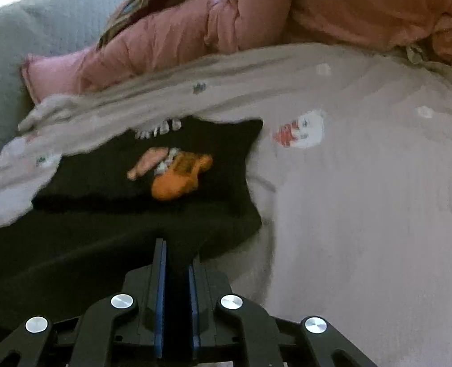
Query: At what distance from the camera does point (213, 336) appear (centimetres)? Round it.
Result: Maybe 7 centimetres.
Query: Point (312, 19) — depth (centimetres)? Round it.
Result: The depth is 57 centimetres.
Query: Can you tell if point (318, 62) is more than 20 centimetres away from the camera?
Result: yes
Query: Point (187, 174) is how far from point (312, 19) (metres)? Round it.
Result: It comes to 0.53 metres.
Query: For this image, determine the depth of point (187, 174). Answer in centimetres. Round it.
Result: It's roughly 34 centimetres from the lens.
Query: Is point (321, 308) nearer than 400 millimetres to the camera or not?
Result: yes
